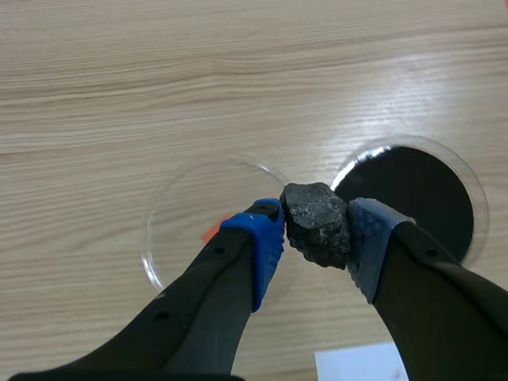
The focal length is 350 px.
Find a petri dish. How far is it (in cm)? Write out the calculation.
Location: (410, 172)
Edge pixels: (355, 152), (488, 223)
Size in pixels = √((488 − 355)² + (223 − 152)²) = 151 px
Real size ≈ 8.8 cm
Distance from the camera = focal length × real size ÷ size in pixels = 350 × 8.8 ÷ 151 = 20.4 cm
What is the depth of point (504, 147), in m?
0.211
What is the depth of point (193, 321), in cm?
7.7
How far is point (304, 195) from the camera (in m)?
0.148
